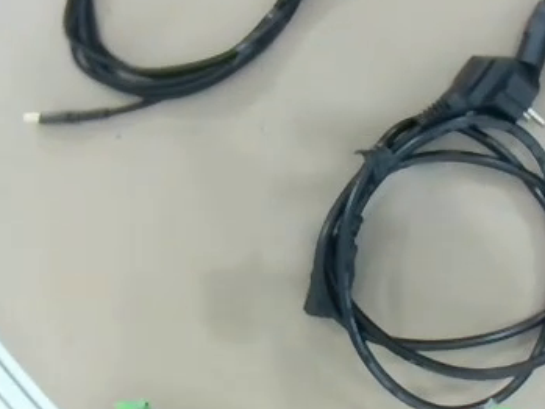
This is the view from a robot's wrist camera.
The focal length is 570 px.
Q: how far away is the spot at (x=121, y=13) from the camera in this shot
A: 34.5 centimeters
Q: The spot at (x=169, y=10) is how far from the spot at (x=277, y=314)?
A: 19.9 centimeters
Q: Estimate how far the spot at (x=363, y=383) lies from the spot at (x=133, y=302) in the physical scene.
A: 15.0 centimeters
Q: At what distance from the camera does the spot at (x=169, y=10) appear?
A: 34.0 centimeters
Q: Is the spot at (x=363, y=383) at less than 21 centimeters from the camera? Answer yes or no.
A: no
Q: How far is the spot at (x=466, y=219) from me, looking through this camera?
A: 31.2 centimeters
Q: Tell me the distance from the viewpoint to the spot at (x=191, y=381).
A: 33.9 centimeters
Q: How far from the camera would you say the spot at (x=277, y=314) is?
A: 33.0 centimeters
